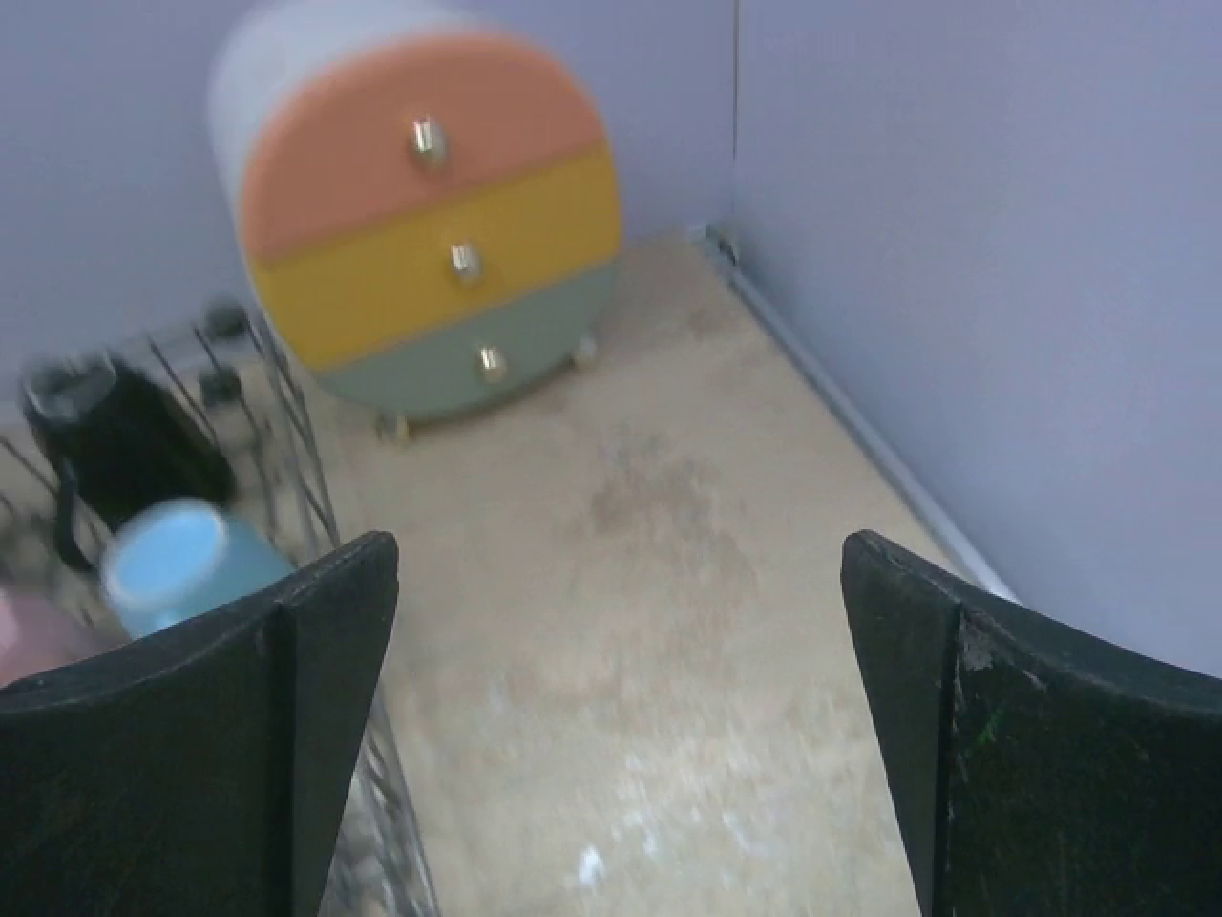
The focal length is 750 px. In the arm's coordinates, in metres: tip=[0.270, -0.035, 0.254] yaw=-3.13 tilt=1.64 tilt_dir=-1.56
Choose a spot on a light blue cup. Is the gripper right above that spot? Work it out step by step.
Light blue cup: pixel (184, 558)
Where the gripper would land: (681, 884)
Offset right in the image ≈ -0.222 m
Offset up in the image ≈ 0.115 m
Image right, in the arm's axes = (cos(yaw), sin(yaw)) = (cos(-3.13), sin(-3.13)) = (-1.000, -0.012)
Image up, in the arm's axes = (-sin(yaw), cos(yaw)) = (0.012, -1.000)
Move = offset right * image right + offset up * image up = -0.222 * (-1.000, -0.012) + 0.115 * (0.012, -1.000) = (0.223, -0.112) m
Target = tip + move = (0.270, -0.035) + (0.223, -0.112) = (0.493, -0.147) m
Length of the move = sqrt(0.223^2 + (-0.112)^2) = 0.250 m
Lined up (within 0.02 m)? 0.250 >= 0.02, so no
